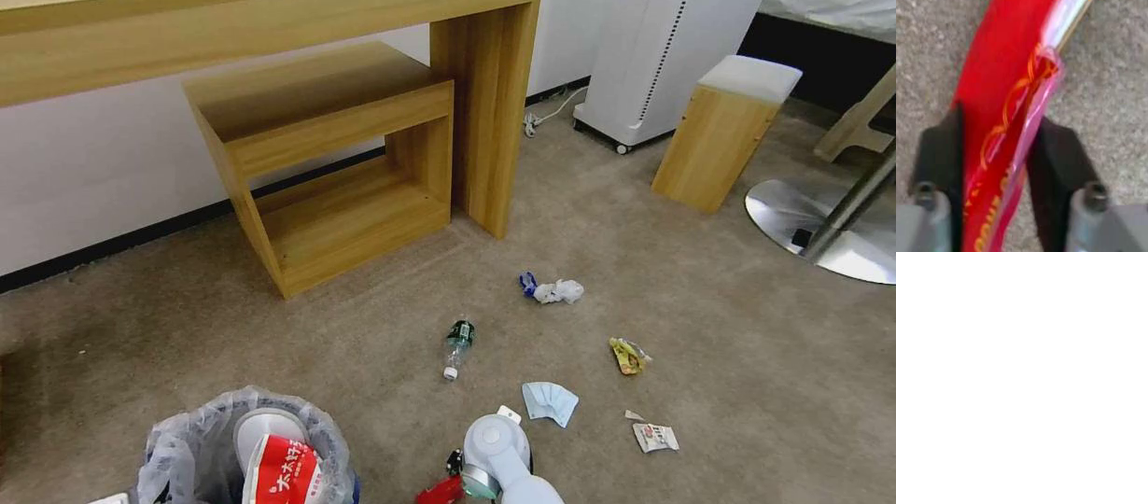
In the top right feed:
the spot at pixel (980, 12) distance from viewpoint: 13.7 centimeters
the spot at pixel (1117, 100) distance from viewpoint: 14.6 centimeters
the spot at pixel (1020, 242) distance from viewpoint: 16.6 centimeters
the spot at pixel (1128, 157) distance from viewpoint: 15.2 centimeters
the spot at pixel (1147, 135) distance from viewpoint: 14.9 centimeters
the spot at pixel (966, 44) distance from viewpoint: 14.1 centimeters
